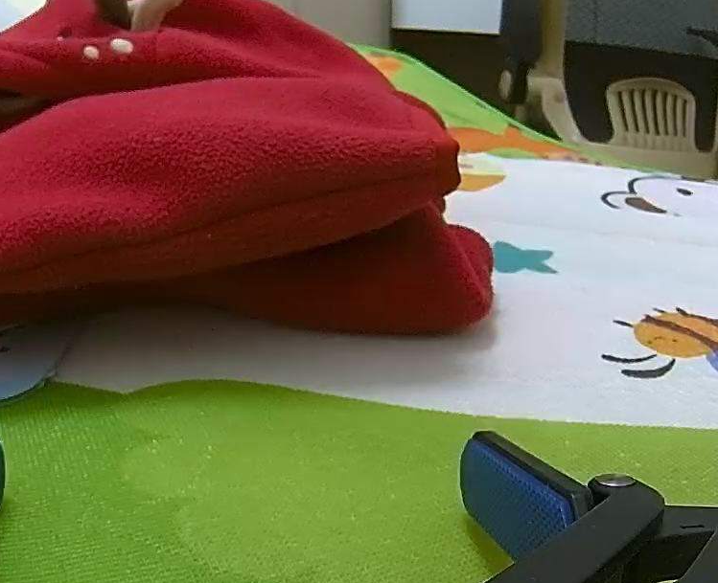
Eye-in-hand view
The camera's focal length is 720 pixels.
Prompt: Depth to pixel x=259, y=480, please.
Response: It's 16.4 cm away.

Prompt: Depth to pixel x=137, y=215, please.
Response: It's 19.1 cm away.

Prompt: Depth to pixel x=462, y=428, please.
Response: It's 19.4 cm away.

Prompt: Depth to pixel x=712, y=80, please.
Response: It's 119.9 cm away.

Prompt: Depth to pixel x=553, y=437, please.
Response: It's 18.8 cm away.

